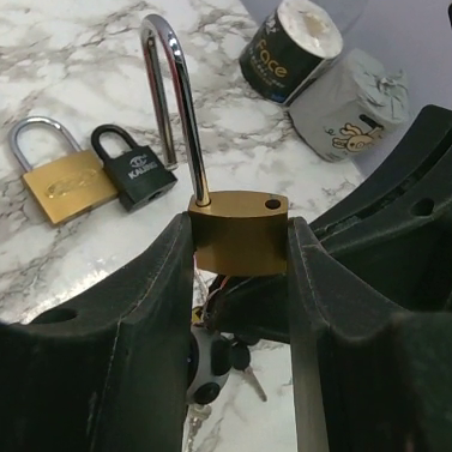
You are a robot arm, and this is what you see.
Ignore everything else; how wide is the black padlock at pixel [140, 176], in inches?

about 2.0 inches

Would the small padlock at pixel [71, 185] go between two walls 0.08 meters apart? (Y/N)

Y

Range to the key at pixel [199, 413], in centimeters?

about 6.2 centimeters

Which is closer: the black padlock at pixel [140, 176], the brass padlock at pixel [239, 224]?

the brass padlock

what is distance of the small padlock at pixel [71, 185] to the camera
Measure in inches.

about 16.0 inches

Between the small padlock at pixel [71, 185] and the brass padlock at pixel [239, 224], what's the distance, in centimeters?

about 31.2 centimeters

